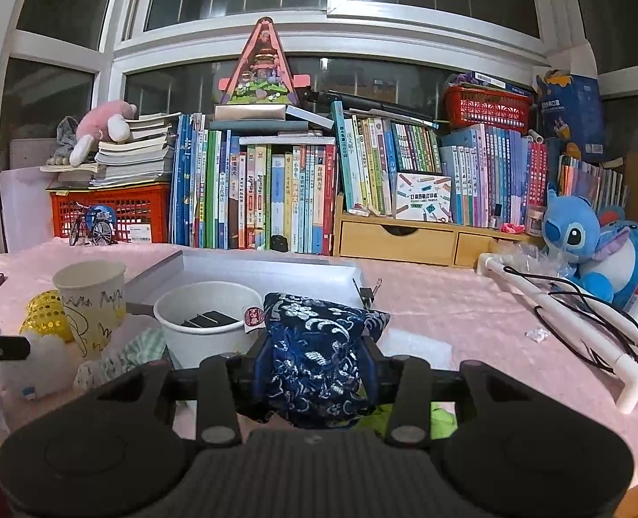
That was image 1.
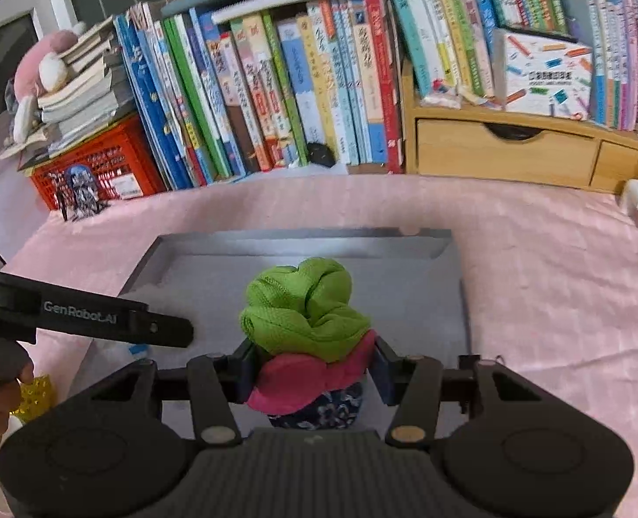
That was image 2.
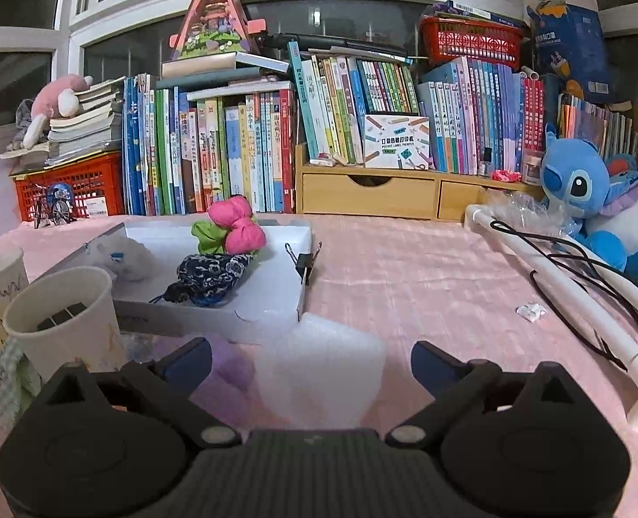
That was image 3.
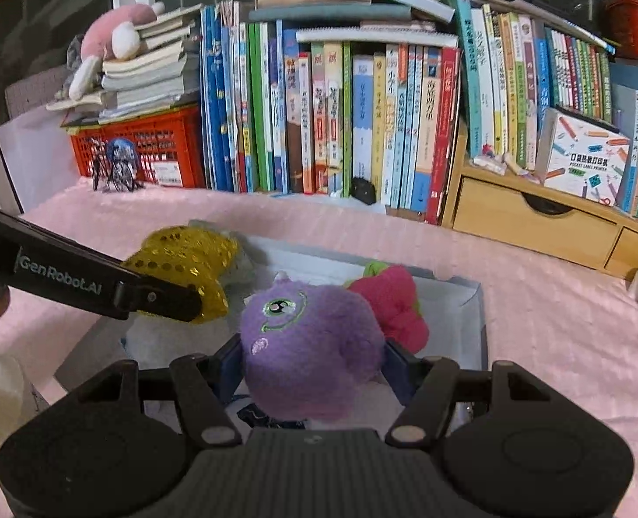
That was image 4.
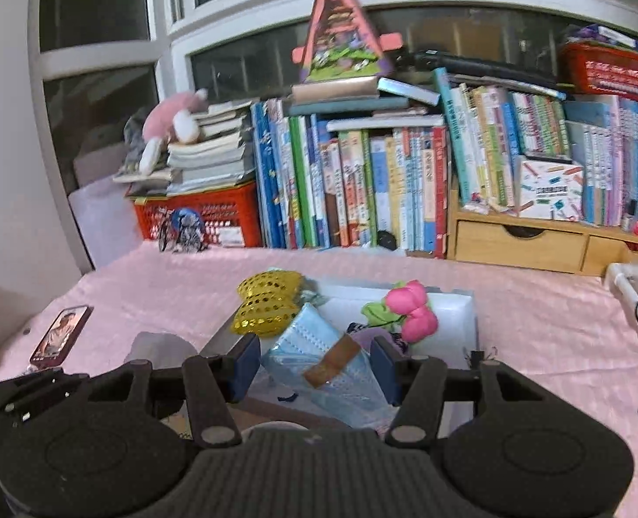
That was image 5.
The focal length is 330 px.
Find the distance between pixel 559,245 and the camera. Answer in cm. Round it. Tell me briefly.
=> About 43 cm.
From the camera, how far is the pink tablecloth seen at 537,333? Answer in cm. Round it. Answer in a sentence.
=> I'd estimate 34 cm.
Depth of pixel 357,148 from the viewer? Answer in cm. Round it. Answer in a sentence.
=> It's 54 cm away.
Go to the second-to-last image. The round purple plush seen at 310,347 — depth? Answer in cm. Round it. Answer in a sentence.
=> That's 11 cm.
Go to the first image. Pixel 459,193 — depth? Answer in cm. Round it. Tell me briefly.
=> Estimated at 63 cm.
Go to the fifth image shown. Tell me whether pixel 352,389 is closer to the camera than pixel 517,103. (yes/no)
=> yes
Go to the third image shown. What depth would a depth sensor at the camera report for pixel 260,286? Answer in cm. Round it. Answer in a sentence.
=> The camera is 33 cm from pixel 260,286.
